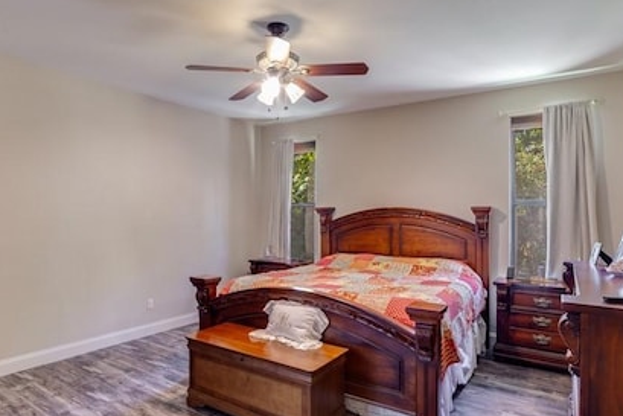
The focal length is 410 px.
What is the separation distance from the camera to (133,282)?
448cm

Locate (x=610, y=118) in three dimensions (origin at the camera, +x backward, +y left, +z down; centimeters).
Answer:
(-389, -274, -82)

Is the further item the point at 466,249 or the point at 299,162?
the point at 299,162

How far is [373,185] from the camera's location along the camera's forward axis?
16.8 feet

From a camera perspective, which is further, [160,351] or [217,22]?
[160,351]

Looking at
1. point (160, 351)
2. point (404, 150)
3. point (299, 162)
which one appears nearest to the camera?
point (160, 351)

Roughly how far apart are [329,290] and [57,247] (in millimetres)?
2673

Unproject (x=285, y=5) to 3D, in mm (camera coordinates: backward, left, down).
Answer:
(-2582, 163, -1244)

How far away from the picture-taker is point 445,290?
3243 mm

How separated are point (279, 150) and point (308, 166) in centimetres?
48

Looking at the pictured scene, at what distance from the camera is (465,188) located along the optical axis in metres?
4.54

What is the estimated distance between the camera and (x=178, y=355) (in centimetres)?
393

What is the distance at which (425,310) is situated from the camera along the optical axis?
2.35m

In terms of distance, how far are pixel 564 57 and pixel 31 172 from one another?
15.4 ft

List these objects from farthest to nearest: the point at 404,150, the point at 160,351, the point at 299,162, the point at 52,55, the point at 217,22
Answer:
the point at 299,162 > the point at 404,150 > the point at 160,351 > the point at 52,55 > the point at 217,22

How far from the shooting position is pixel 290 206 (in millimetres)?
5710

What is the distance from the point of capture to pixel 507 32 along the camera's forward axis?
301 cm

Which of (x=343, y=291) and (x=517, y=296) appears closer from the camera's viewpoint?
(x=343, y=291)

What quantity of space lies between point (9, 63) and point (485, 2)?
149 inches

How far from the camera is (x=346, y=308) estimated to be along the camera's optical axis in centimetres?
281

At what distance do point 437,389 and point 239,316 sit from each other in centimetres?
163

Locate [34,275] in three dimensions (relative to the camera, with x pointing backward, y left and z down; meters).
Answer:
(-3.67, 2.53, 0.62)

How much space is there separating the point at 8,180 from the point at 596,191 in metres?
5.27
